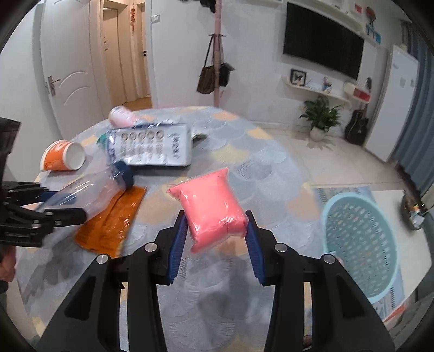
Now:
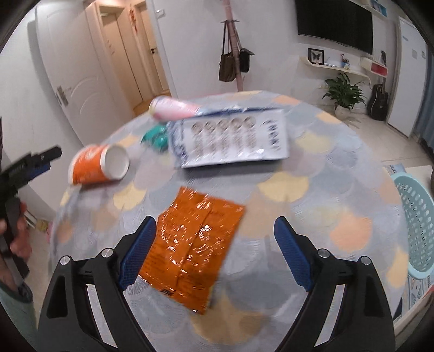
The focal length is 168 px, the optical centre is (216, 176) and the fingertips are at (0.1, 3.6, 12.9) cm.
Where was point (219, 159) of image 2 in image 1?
[134, 161]
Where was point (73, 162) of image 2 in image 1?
[46, 152]
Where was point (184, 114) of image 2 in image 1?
[127, 123]
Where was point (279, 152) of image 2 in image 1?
[178, 160]
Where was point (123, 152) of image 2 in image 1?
[81, 149]
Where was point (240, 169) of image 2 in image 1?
[154, 171]
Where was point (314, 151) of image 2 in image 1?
[225, 162]
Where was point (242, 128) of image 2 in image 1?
[154, 139]
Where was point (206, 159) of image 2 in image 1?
[126, 160]
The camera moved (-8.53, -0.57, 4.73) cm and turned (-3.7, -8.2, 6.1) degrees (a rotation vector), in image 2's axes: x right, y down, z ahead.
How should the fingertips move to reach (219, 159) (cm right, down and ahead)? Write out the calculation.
Match in image 1: (134, 161)
Lens distortion: too large to triangulate
Depth by eye ≈ 17.4 cm
Right of the camera = (x − centre x) × depth ÷ focal length = (219 − 216) × 17.4 ÷ 168 = 0.3 cm
Down from the camera = (y − centre y) × depth ÷ focal length = (159 − 176) × 17.4 ÷ 168 = -1.8 cm
From the fingertips = (right, down, depth) − fingertips = (0.3, -1.8, 17.4) − (0.1, 3.6, 12.9) = (0.2, -5.4, 4.5) cm
Between the fingers? no
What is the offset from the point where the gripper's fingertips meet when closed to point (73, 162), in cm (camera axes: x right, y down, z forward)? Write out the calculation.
Match in image 1: (46, 152)
Lens distortion: too large to triangulate
Depth by eye ≈ 20.8 cm
Right of the camera ≈ -24.6 cm
Down from the camera ≈ -2.3 cm
From the fingertips = (right, down, depth) − fingertips = (-24.6, -2.3, 20.8) − (0.1, 3.6, 12.9) = (-24.7, -5.9, 7.9) cm
Between the fingers? no
